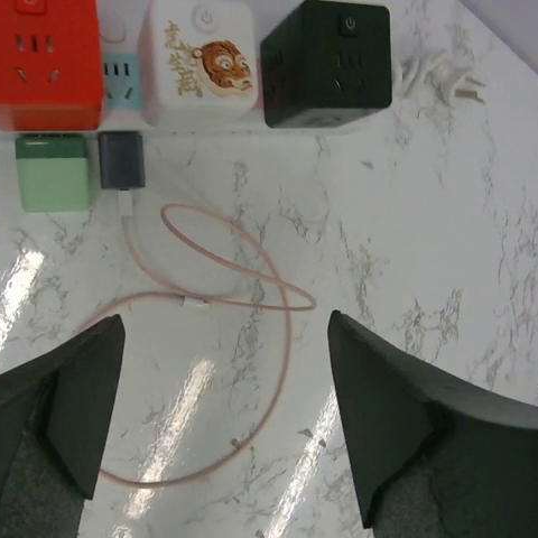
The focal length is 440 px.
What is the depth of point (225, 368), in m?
0.337
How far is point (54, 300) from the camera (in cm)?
29.4
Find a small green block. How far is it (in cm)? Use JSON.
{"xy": [56, 170], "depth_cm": 26.3}
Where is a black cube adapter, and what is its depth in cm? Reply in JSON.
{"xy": [326, 62], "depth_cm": 24.4}
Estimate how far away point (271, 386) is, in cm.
35.1
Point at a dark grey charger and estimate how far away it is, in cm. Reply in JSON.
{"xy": [120, 160], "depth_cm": 27.5}
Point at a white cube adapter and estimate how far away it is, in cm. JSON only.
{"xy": [202, 62], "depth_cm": 22.3}
